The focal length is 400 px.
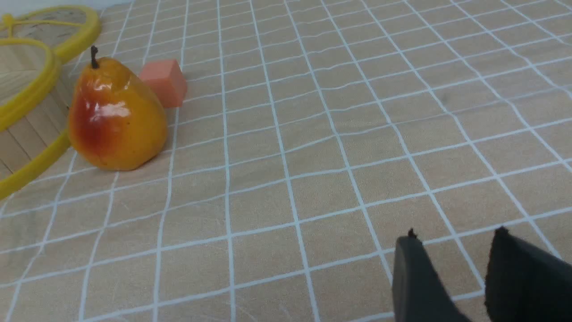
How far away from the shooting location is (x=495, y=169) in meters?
0.28

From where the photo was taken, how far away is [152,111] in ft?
1.13

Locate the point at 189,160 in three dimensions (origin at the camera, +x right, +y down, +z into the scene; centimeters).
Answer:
(-9.1, -0.7, 35.1)

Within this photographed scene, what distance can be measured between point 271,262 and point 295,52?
0.28m

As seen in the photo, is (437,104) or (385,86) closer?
(437,104)

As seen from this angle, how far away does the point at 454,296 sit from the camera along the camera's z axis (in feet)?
0.73

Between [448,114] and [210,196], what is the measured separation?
20.5 centimetres

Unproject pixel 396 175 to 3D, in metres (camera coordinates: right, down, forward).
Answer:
(0.074, 0.005, 0.295)

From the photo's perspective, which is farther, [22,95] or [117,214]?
[22,95]

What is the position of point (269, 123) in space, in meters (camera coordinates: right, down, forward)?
(-0.023, -0.041, 0.370)

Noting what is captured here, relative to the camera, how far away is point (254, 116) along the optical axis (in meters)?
0.38

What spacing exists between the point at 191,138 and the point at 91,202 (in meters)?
0.10

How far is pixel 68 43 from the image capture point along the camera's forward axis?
21.03 inches

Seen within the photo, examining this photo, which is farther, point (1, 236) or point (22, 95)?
point (22, 95)

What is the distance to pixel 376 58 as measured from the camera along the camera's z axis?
1.398 ft

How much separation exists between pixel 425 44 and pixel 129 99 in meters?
0.30

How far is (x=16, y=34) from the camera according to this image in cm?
56.3

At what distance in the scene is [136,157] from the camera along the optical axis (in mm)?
342

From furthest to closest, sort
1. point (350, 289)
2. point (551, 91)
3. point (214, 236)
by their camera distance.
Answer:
1. point (551, 91)
2. point (214, 236)
3. point (350, 289)

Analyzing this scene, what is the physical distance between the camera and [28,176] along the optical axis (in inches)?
14.58

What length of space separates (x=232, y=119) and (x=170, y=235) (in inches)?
5.37

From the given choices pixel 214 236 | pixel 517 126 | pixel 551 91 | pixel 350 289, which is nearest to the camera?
pixel 350 289

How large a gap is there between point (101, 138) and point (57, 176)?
83 millimetres
